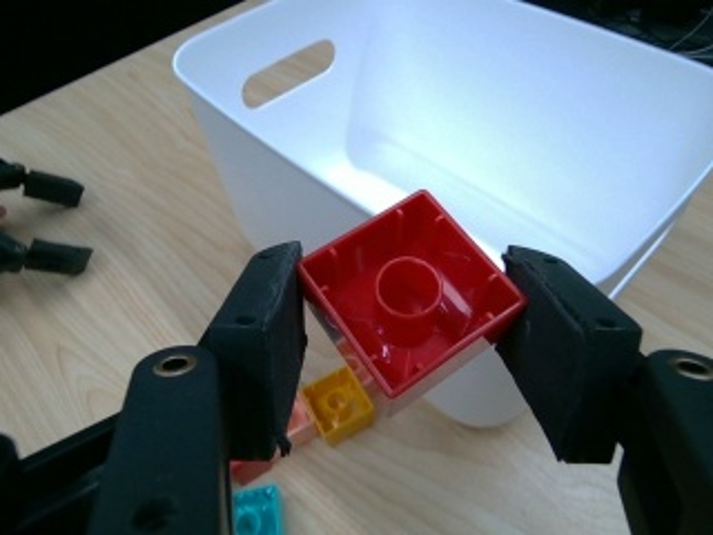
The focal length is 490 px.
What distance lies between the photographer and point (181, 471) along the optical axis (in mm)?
50

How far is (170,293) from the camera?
353mm

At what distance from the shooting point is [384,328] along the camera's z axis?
0.10 metres

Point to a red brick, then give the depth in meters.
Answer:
[408, 293], 0.102 meters

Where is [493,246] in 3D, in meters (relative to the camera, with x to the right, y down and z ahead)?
(0.100, -0.015, 0.352)

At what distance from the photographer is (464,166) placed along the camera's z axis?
1.260ft

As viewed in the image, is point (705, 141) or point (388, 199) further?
point (388, 199)

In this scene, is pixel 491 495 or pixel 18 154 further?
pixel 18 154

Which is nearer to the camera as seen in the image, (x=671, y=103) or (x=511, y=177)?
(x=671, y=103)

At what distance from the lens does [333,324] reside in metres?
0.09

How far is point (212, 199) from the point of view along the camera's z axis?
412 millimetres

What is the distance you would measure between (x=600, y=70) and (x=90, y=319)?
1.195 ft

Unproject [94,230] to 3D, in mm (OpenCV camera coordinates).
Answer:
(-215, -30, 400)

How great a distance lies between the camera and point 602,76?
268mm

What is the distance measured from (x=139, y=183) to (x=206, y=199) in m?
0.07

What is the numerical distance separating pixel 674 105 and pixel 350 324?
0.24 meters

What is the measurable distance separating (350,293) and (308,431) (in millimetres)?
182

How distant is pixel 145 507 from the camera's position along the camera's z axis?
0.05m
